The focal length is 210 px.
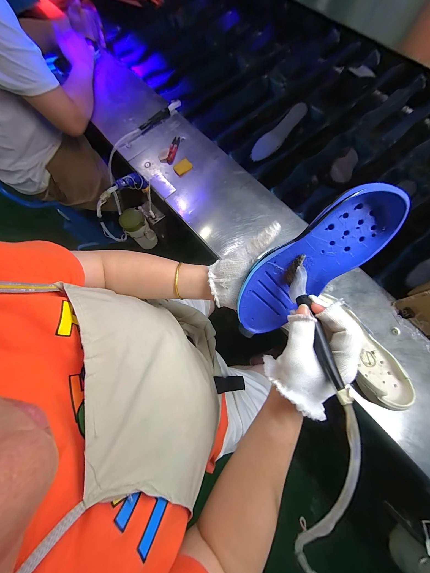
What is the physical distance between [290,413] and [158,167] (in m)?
0.70

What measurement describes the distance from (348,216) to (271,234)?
0.289ft

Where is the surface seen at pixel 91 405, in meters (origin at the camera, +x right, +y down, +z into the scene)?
(-0.095, 0.092, 0.161)

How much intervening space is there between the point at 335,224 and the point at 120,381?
281 millimetres

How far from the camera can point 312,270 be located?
27.3cm

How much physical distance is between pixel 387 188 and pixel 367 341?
0.35 m

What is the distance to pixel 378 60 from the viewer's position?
0.80 m

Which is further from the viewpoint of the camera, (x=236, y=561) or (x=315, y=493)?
(x=315, y=493)

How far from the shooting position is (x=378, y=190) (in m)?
0.21

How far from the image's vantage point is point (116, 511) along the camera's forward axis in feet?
0.48

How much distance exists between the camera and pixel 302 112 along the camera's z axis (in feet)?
2.09

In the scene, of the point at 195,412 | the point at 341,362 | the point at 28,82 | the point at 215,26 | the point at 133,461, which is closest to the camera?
the point at 133,461

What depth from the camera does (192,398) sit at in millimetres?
240

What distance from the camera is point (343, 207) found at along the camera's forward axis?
239 millimetres

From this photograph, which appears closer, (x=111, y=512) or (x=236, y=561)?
(x=111, y=512)

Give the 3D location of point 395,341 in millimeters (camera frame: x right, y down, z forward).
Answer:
(400, 122, 463)

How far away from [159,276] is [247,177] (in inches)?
17.90

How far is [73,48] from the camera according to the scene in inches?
27.03

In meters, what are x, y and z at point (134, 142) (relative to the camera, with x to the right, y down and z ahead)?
(-0.263, -0.472, 0.682)

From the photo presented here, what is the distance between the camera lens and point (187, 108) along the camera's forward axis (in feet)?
2.59

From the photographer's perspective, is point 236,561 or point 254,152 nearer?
point 236,561

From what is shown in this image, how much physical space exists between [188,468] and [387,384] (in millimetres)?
426

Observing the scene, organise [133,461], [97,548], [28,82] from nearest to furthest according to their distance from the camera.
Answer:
1. [97,548]
2. [133,461]
3. [28,82]
